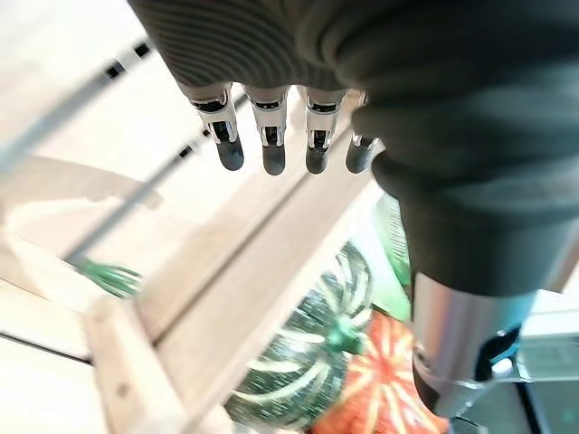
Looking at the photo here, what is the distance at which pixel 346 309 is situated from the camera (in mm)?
257

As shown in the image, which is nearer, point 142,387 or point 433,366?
point 433,366

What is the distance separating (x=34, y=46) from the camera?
0.16 m

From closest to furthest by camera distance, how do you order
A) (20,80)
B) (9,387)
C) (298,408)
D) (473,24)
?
(473,24) → (9,387) → (20,80) → (298,408)

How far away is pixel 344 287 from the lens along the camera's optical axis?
0.25 metres

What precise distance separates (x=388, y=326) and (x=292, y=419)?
0.775 feet

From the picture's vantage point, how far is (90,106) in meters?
0.18

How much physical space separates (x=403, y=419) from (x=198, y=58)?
435 millimetres

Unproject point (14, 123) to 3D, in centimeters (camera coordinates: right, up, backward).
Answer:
(-16.5, 6.5, -16.5)

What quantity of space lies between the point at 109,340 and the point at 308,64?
196 mm

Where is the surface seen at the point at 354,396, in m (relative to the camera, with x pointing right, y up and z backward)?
(0.076, -0.210, -0.367)

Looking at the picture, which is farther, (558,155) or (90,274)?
(90,274)

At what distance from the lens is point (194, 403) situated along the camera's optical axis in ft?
0.56

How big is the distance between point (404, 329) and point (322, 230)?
32.0 cm

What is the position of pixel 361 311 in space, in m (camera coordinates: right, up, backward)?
(0.064, -0.076, -0.276)

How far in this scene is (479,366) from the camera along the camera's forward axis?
66 mm

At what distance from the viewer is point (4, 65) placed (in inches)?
6.05

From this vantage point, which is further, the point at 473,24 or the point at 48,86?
the point at 48,86

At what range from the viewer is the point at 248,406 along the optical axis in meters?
0.23

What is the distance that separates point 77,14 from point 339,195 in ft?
0.66

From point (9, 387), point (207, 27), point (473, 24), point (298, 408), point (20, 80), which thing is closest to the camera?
point (473, 24)

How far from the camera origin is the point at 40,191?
18.6 cm

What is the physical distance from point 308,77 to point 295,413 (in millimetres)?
267
